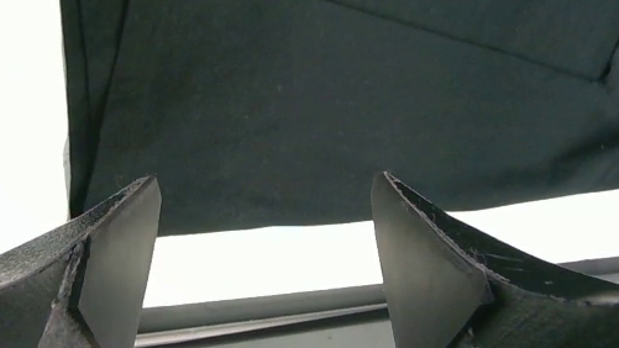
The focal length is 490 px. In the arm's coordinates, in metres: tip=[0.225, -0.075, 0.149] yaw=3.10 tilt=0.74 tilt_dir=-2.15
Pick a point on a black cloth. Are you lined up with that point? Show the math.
Black cloth: pixel (309, 10)
Spot straight below the gripper: (160, 98)
Gap right in the image ≈ 0.095 m
Gap up in the image ≈ 0.047 m
Image right, in the arm's axes = (cos(yaw), sin(yaw)) = (cos(3.10), sin(3.10)) = (-0.999, 0.042)
Image up, in the arm's axes = (-sin(yaw), cos(yaw)) = (-0.042, -0.999)
Move = gap right · image right + gap up · image up = 0.095 · (-0.999, 0.042) + 0.047 · (-0.042, -0.999) = (-0.097, -0.043) m
Goal = tip + move = (0.225, -0.075) + (-0.097, -0.043) = (0.128, -0.118) m
Distance to move = √((-0.097)² + (-0.043)²) = 0.106 m
Lined up (within 0.02 m)? 0.106 ≥ 0.02, so no
